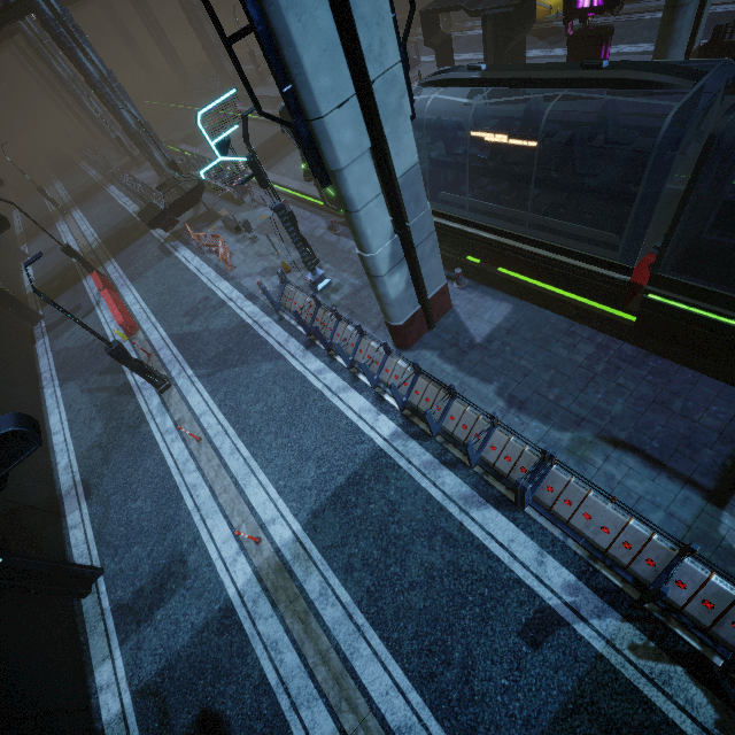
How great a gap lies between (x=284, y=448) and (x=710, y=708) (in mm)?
9585

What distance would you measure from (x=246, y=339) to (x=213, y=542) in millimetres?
7253

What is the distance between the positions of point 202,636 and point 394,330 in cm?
885

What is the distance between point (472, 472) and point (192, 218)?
22.5 meters

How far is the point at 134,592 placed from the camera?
961 centimetres

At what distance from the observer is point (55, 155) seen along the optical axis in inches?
1983

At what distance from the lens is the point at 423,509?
8492mm

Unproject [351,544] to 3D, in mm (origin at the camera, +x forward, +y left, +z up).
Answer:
(8539, 360, -4123)

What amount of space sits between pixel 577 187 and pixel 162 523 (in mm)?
13522

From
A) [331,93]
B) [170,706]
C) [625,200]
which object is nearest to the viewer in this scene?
[331,93]

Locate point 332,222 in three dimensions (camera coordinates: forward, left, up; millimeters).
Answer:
(16109, 1535, 6368)

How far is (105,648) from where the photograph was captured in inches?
355

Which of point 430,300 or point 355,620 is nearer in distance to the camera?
point 355,620

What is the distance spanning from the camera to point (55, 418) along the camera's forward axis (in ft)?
49.8

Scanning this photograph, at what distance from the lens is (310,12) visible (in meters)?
5.40

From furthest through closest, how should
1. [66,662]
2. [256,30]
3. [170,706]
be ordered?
[66,662]
[170,706]
[256,30]

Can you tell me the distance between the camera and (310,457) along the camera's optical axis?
10234mm

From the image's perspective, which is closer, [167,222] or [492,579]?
[492,579]

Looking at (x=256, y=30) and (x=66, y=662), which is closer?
(x=256, y=30)

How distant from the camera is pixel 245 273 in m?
16.9

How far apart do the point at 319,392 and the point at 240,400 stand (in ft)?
9.66

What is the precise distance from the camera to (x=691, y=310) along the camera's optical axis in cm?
756

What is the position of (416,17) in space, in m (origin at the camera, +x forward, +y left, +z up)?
(32.22, -4.28, 30.66)
